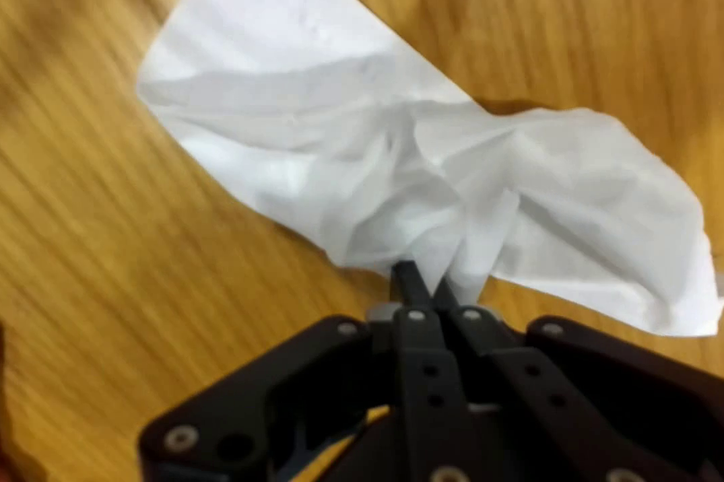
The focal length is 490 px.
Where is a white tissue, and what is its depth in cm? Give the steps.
Position in the image: (527, 198)
Edges: (154, 42), (722, 306)
Size in pixels = √((722 - 154)² + (306 - 42)²) = 626 px
Real size ≈ 20.4 cm
Distance = focal length × real size / size in pixels = 490 × 20.4 / 626 = 16.0 cm
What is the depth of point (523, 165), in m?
0.15
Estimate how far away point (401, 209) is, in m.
0.16
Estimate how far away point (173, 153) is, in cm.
15.7
